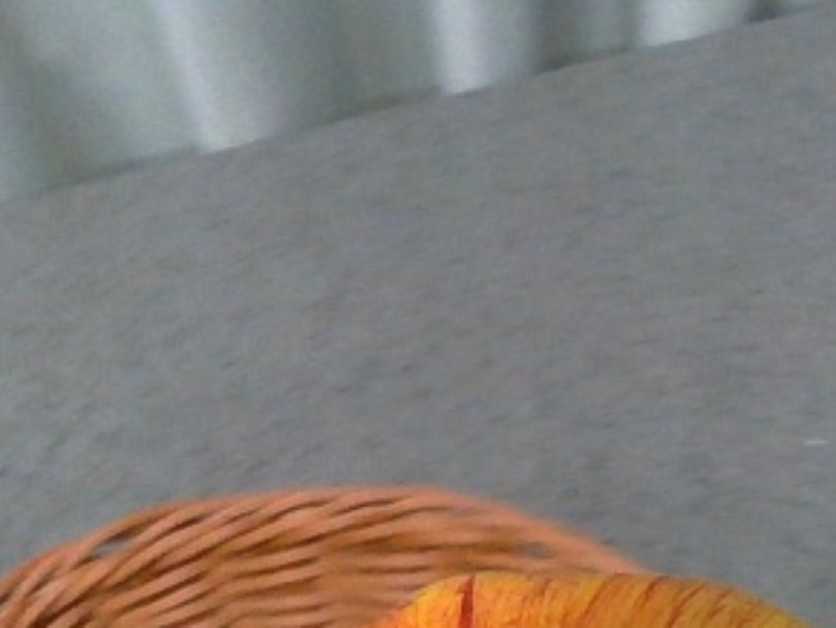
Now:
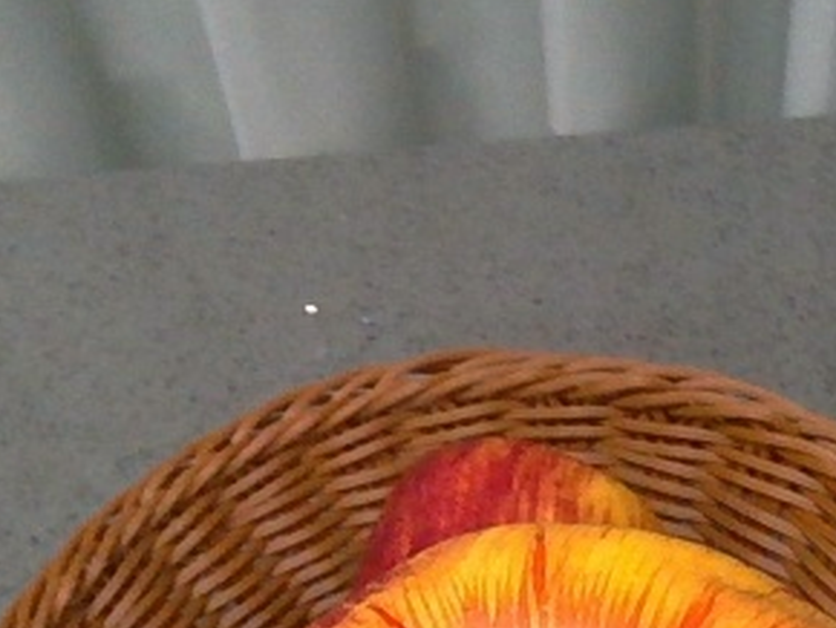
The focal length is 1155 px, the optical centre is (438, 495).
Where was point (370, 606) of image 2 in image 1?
moved
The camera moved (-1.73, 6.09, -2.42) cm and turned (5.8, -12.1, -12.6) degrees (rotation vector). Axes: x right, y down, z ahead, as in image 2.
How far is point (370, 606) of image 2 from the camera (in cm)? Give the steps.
Same point in image 1: it moved, so can't triangulate
Depth by eye ~ 9.1 cm
